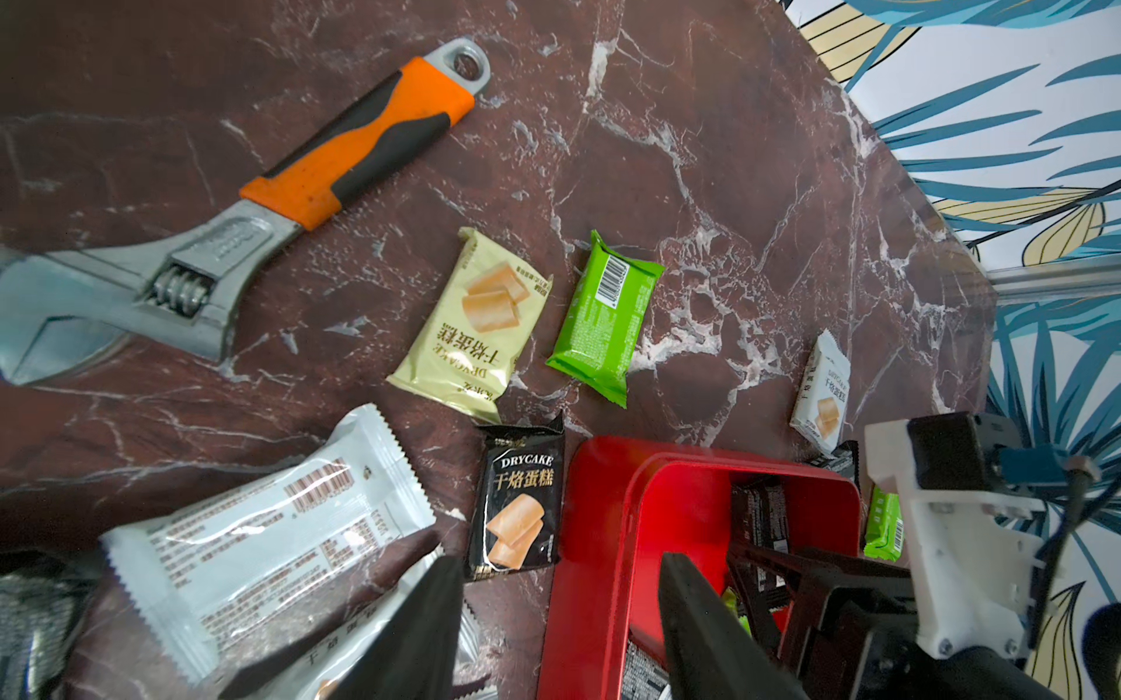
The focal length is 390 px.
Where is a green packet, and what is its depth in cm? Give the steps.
Pixel: (593, 351)
Opposite edges: (586, 382), (629, 258)
Size in the image = √((629 - 586)² + (382 - 258)²) = 131 px
True size ≈ 7.0 cm
Distance = focal length × true size / size in the image = 390 × 7.0 / 131 = 20.8 cm
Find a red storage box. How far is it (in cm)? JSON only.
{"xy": [651, 475], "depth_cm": 17.0}
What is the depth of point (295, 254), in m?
0.161
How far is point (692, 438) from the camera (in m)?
0.264
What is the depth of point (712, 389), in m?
0.273
